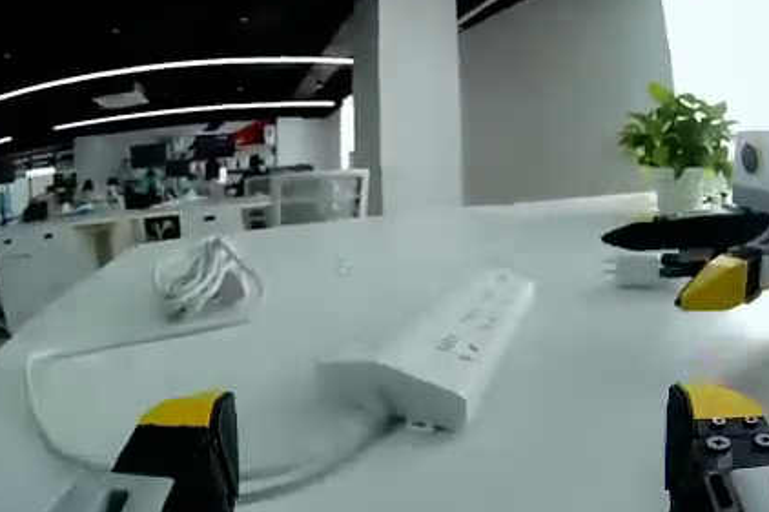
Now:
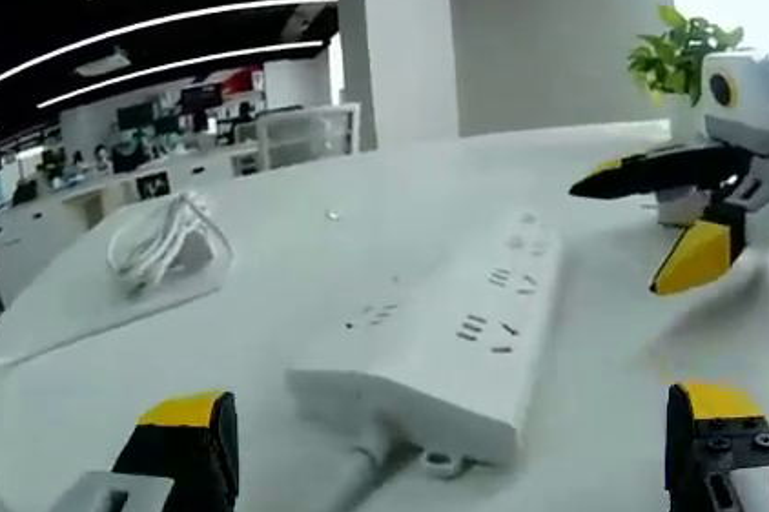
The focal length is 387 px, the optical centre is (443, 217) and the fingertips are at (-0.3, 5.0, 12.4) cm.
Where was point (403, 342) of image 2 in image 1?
[405, 348]
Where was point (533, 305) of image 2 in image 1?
[504, 333]
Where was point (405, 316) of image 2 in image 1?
[405, 335]
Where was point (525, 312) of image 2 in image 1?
[497, 337]
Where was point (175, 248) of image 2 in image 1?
[216, 284]
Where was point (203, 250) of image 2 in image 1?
[237, 288]
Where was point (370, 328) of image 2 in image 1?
[376, 342]
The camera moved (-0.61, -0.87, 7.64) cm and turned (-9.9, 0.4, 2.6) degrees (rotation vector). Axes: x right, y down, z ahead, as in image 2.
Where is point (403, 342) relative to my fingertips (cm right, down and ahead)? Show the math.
In image 1: (405, 348)
Lens distortion: small
Corrected for the turn = (405, 348) rotated by (9.9, -0.4, -2.6) degrees = (408, 279)
Parallax in y = 279 - 342 = -63 px
Pixels from centre = 279 - 217 = 62 px
Depth = (focal length × move down - pixels from centre × move ahead) / parallax = (387 × (-0.87) - 62 × 7.64) / (-63) = (-336.69 - 473.68) / (-63) = -810.37 / (-63) = 12.9 cm
Right of the camera = (x - centre x) × depth / focal length = (403 - 443) × 12.9 / 387 = -1.3 cm
Down from the camera = (y - centre y) × depth / focal length = (342 - 217) × 12.9 / 387 = 4.2 cm
Offset = (right, down, depth) - fingertips = (-1.3, 4.2, 12.9) - (-0.3, 5.0, 12.4) = (-1.0, -0.8, 0.5) cm
Between the fingers? yes
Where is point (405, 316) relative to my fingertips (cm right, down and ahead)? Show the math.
In image 1: (405, 335)
Lens distortion: small
Corrected for the turn = (405, 335) rotated by (9.9, -0.4, -2.6) degrees = (407, 267)
Parallax in y = 267 - 316 = -49 px
Pixels from centre = 267 - 217 = 50 px
Depth = (focal length × move down - pixels from centre × move ahead) / parallax = (387 × (-0.87) - 50 × 7.64) / (-49) = (-336.69 - 382) / (-49) = -718.69 / (-49) = 14.7 cm
Right of the camera = (x - centre x) × depth / focal length = (405 - 443) × 14.7 / 387 = -1.4 cm
Down from the camera = (y - centre y) × depth / focal length = (316 - 217) × 14.7 / 387 = 3.8 cm
Offset = (right, down, depth) - fingertips = (-1.4, 3.8, 14.7) - (-0.3, 5.0, 12.4) = (-1.1, -1.2, 2.3) cm
Between the fingers? no
